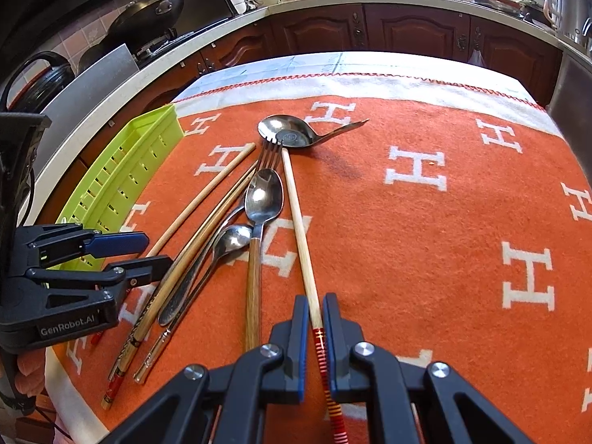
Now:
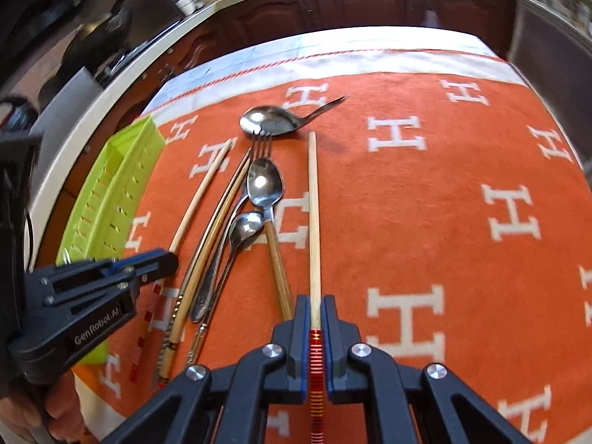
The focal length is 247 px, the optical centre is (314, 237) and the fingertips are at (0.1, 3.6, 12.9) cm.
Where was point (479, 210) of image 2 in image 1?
[493, 270]
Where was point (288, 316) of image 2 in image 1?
[250, 346]
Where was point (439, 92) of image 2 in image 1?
[472, 131]
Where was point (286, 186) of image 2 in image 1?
[285, 205]
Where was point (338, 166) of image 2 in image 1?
[346, 193]
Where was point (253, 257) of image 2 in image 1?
[233, 273]
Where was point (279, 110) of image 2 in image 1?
[299, 122]
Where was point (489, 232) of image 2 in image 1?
[500, 297]
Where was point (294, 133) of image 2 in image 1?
[309, 149]
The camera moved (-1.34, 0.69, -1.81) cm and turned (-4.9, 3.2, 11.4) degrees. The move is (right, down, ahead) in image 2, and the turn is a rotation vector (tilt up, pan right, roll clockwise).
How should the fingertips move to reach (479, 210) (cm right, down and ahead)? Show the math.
Same point in image 1: (493, 270)
Lens distortion: too large to triangulate
Depth by eye ≈ 14.3 cm
Right of the camera ≈ 11.5 cm
Down from the camera ≈ -1.9 cm
Offset = (right, down, depth) - fingertips = (11.5, -1.9, 14.3) - (0.1, 3.6, 12.9) = (11.4, -5.5, 1.4) cm
Between the fingers? no
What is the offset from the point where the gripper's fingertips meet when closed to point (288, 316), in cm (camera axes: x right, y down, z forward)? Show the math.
Same point in image 1: (250, 346)
Lens distortion: too large to triangulate
Depth by eye ≈ 13.7 cm
Right of the camera = (x - centre x) * depth / focal length = (288 - 314) * 13.7 / 247 = -1.4 cm
Down from the camera = (y - centre y) * depth / focal length = (316 - 237) * 13.7 / 247 = 4.4 cm
Offset = (right, down, depth) - fingertips = (-1.4, 4.4, 13.7) - (0.1, 3.6, 12.9) = (-1.5, 0.8, 0.8) cm
Between the fingers? maybe
